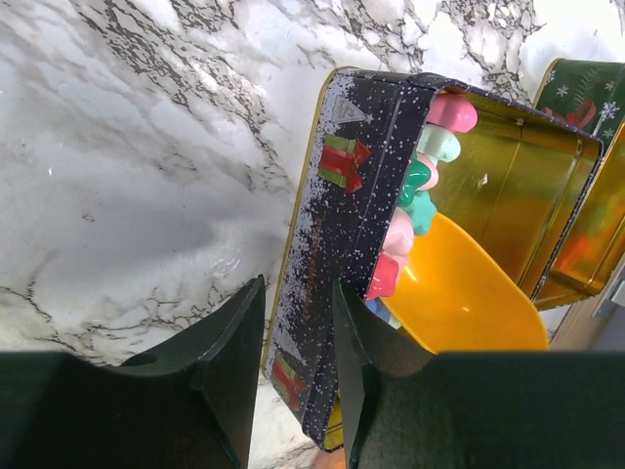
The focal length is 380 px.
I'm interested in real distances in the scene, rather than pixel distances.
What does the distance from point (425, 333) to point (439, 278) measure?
34 millimetres

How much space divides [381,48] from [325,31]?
3.2 cm

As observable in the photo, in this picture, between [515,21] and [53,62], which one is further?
[515,21]

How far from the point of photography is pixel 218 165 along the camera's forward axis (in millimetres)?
149

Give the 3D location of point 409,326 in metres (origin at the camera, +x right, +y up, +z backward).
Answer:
(0.048, -0.045, -0.197)

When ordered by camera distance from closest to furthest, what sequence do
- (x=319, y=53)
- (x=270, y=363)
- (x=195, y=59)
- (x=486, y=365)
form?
(x=486, y=365), (x=195, y=59), (x=319, y=53), (x=270, y=363)

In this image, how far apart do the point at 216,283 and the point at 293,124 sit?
0.077 meters

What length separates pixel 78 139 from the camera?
0.118 meters

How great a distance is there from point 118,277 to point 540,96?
282 millimetres

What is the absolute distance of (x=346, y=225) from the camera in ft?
0.487

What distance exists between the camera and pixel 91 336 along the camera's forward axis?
0.147m

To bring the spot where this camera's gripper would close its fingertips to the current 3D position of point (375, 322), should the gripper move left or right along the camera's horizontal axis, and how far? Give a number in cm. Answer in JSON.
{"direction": "right", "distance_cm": 2.2}

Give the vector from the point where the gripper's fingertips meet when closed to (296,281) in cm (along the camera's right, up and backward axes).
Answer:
(-0.2, -0.1, -2.8)

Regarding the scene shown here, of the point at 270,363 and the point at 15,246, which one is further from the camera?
the point at 270,363

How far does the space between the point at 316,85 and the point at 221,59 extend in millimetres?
42

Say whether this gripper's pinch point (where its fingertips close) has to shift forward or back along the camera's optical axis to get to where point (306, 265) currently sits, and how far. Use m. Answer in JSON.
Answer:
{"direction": "forward", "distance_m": 0.022}

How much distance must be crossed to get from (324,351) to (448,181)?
13.2 cm

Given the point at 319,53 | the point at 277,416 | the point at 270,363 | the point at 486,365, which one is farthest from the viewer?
the point at 277,416

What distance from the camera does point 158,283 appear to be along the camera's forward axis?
6.08 inches

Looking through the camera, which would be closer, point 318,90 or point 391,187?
point 391,187

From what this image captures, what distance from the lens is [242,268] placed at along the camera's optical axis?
0.176 metres

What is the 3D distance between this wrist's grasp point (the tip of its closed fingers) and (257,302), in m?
0.029

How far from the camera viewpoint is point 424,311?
8.37 inches

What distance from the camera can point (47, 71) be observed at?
0.353 ft

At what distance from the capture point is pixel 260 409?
225 mm

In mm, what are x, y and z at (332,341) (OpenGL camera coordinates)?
(7, -43, -160)

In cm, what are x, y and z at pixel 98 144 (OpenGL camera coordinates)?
(-7.0, 3.1, -12.2)
